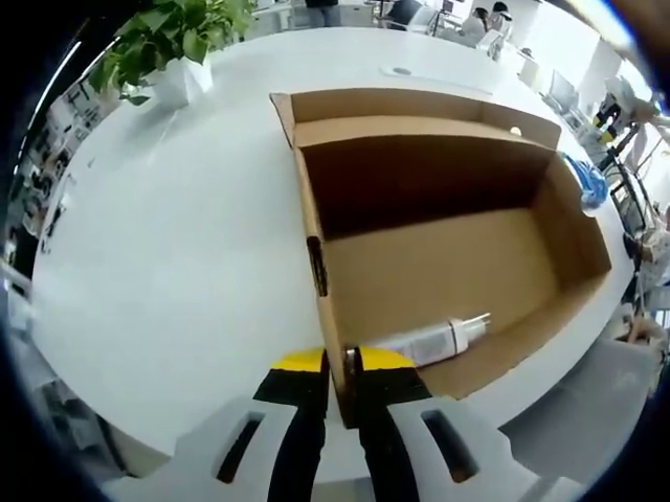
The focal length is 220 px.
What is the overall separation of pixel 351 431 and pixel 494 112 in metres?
0.434

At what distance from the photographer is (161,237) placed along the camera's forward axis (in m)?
0.198

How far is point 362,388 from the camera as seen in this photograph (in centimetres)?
7.1

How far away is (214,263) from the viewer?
188mm

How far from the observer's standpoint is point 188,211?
211 mm

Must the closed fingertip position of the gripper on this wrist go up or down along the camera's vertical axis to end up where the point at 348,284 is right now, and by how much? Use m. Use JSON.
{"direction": "up", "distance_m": 0.021}

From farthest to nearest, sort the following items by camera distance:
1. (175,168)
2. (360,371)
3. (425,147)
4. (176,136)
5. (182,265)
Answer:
1. (176,136)
2. (175,168)
3. (182,265)
4. (425,147)
5. (360,371)

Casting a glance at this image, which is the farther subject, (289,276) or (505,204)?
(505,204)

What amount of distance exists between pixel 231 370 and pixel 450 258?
22.1 cm

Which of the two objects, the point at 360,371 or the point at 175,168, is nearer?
the point at 360,371

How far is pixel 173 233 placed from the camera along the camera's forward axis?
200mm

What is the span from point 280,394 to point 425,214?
0.634 feet

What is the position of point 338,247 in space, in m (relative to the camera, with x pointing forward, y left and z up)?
(0.191, 0.004, 0.001)

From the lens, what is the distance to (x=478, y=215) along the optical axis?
20.7 centimetres

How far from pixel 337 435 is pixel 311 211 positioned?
0.174m

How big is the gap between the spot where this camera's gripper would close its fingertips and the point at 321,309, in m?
0.039

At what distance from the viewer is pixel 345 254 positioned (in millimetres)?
188

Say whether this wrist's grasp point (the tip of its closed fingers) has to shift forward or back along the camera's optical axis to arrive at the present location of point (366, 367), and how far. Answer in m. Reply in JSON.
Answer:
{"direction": "back", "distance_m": 0.040}

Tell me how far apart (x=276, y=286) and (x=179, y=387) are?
0.503 feet

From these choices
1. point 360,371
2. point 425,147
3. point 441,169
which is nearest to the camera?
point 360,371

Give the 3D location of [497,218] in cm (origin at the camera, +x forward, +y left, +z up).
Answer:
(20.7, -17.7, 3.5)

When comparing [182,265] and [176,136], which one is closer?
[182,265]

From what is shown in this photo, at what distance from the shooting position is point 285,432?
47 millimetres

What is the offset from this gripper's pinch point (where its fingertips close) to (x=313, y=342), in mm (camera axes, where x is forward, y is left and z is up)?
(41, 21, -25)

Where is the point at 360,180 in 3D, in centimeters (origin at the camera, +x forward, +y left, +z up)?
(16.0, -1.3, 5.1)

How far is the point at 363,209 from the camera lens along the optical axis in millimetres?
193

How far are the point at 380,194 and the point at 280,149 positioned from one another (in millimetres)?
148
